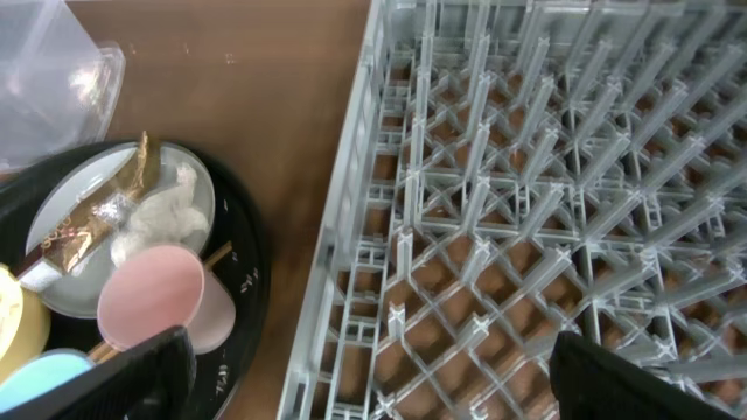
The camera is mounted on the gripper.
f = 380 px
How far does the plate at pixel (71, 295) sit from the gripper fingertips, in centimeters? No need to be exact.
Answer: I estimate 39 cm.
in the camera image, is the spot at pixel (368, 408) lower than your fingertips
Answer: Yes.
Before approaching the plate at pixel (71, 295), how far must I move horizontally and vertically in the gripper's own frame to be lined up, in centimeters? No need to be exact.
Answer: You'd move 29 cm left and 15 cm down.
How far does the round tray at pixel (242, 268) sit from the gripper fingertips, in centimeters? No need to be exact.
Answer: I estimate 29 cm.
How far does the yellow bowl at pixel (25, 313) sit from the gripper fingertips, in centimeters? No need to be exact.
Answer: I estimate 38 cm.
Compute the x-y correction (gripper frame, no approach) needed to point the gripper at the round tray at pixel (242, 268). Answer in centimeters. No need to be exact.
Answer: It's 12 cm left and 13 cm down.
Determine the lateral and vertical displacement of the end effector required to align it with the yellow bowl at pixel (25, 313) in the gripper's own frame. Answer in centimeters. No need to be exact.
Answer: Move 30 cm left and 15 cm down.
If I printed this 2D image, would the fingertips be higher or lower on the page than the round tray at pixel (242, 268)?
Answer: The fingertips are lower in the 2D image.
